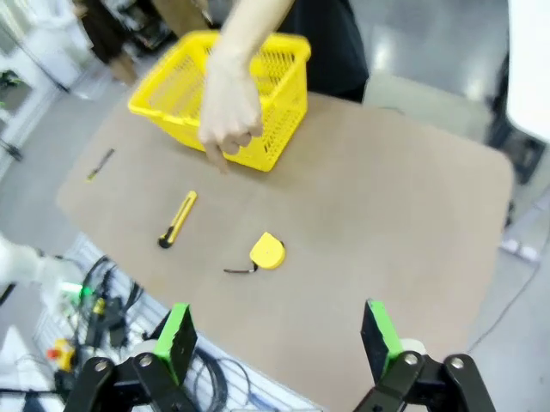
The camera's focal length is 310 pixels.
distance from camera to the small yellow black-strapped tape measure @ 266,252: 569 millimeters.
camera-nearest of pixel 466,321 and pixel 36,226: Pixel 466,321.
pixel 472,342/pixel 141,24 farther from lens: Pixel 141,24.
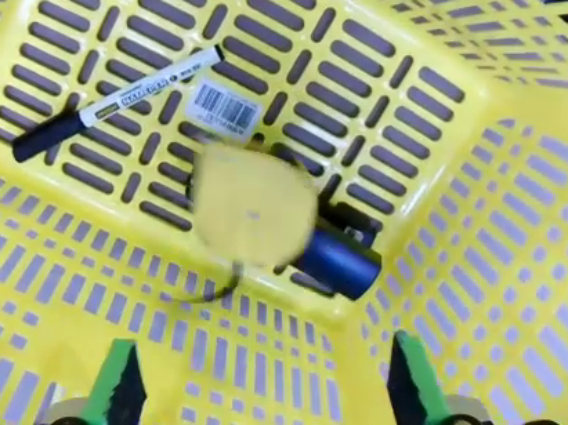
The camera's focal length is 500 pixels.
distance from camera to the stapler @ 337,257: 263 millimeters.
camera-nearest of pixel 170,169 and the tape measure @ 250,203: The tape measure @ 250,203.
